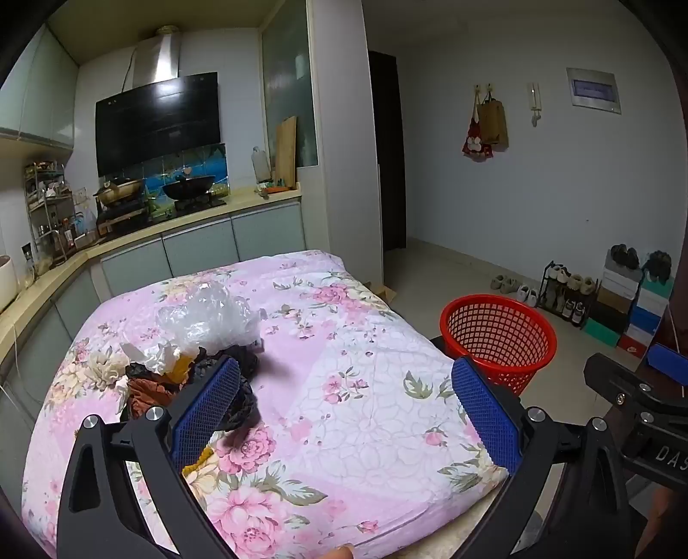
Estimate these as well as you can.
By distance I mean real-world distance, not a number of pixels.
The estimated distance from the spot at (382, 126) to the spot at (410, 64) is 75.5 cm.
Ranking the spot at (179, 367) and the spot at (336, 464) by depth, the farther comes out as the spot at (179, 367).
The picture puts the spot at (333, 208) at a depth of 118.1 cm.
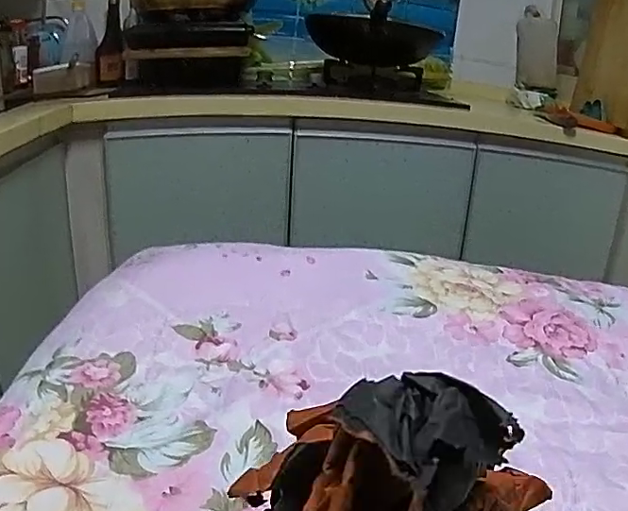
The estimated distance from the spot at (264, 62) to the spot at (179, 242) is 68.5 cm.
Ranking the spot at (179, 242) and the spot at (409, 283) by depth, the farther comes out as the spot at (179, 242).
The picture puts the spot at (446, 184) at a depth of 116.0 cm.
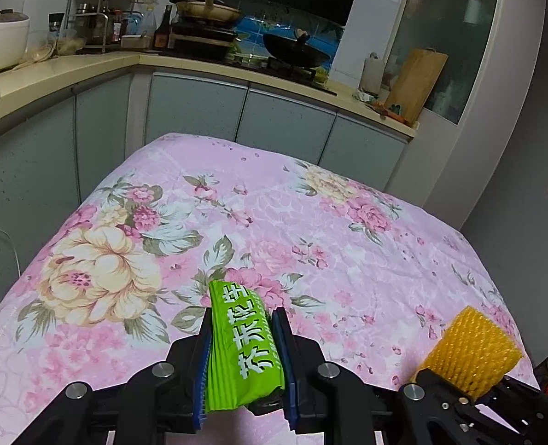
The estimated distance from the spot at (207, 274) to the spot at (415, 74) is 137.1 cm.
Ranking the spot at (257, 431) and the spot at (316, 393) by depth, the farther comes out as the spot at (257, 431).
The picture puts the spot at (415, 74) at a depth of 110.1 cm.
